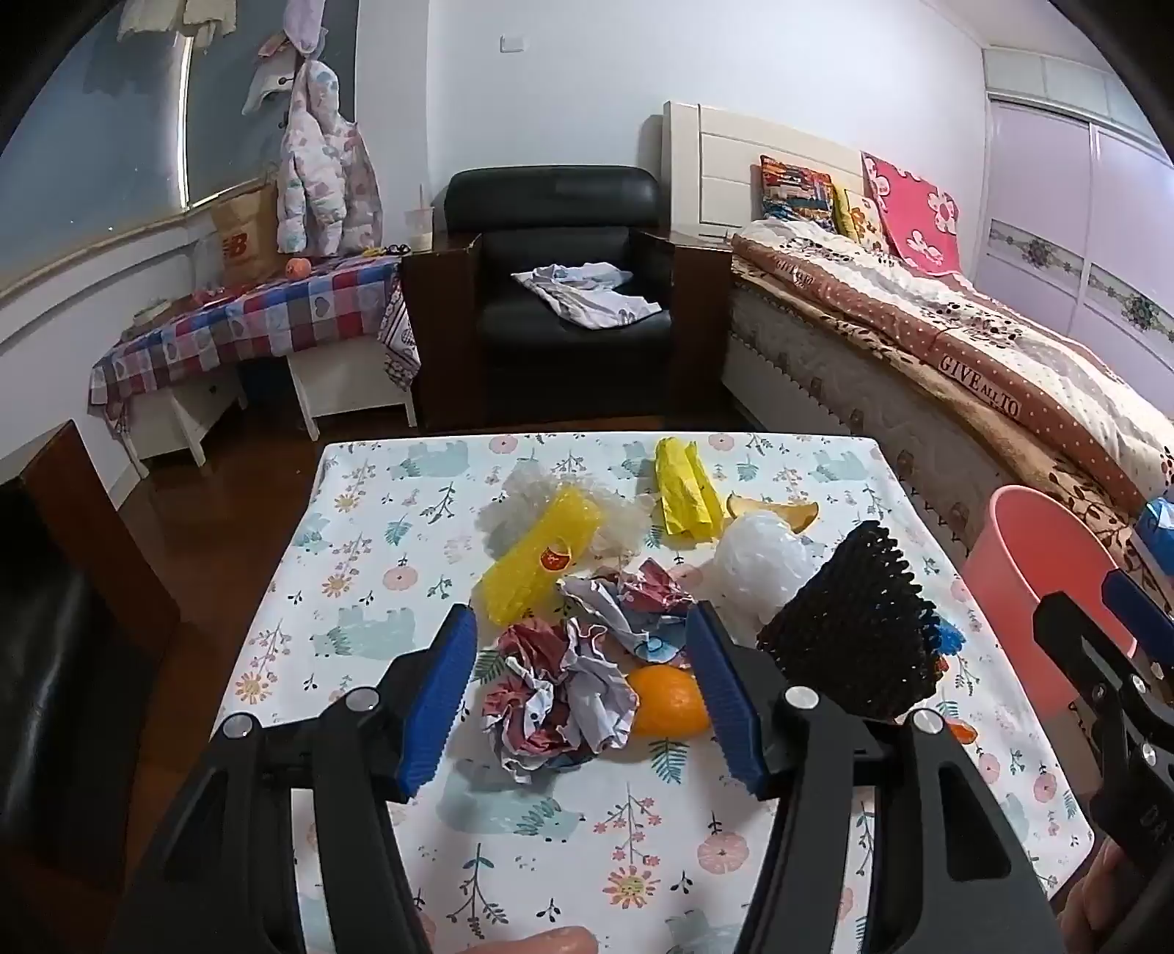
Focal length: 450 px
Operator: I'd like to know the width of the folded yellow bag at column 683, row 489. Measure in m.
Robot: 0.040 meters.
Operator: Let me know the length of the yellow plastic wrapper at column 533, row 562. Measure in m.
Robot: 0.087 meters.
Operator: Please compute the straight-line distance between the bed at column 954, row 346 and the black armchair at column 557, row 245. Measure in m.
Robot: 1.292 meters.
Operator: Work out which of the orange fruit peel at column 666, row 701 and the black armchair at column 557, row 245 is closer to the camera.
Robot: The orange fruit peel.
Operator: I'm trying to tell which is farther from the camera, the yellow plastic wrapper at column 533, row 562 or the folded yellow bag at column 683, row 489.
Robot: The folded yellow bag.
